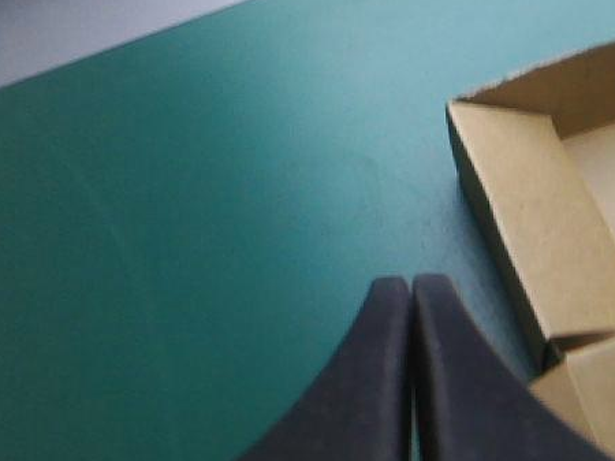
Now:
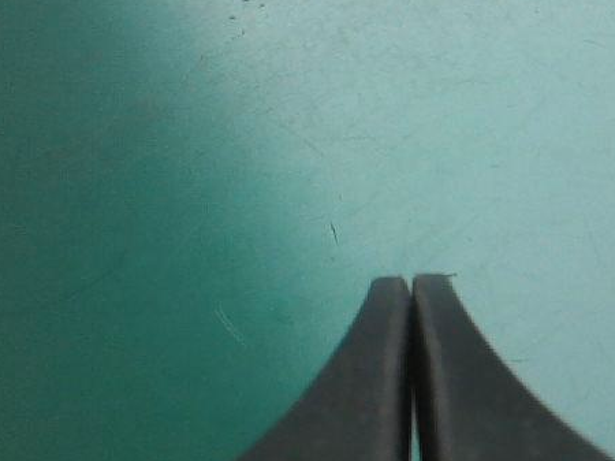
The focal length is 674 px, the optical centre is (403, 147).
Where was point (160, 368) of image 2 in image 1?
out of view
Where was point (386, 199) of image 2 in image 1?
out of view
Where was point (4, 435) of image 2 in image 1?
out of view
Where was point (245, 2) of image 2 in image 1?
hidden
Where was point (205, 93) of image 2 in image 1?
out of view
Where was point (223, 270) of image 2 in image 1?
out of view
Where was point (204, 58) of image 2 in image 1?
hidden
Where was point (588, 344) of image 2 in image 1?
out of view
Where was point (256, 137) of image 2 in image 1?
out of view
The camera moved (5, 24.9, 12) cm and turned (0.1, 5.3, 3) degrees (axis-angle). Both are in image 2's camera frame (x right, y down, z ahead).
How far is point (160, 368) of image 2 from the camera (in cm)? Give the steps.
Match in image 1: out of view, so can't triangulate
Depth: about 26.6 cm
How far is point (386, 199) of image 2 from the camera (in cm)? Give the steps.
Match in image 1: out of view, so can't triangulate
Depth: about 30.1 cm
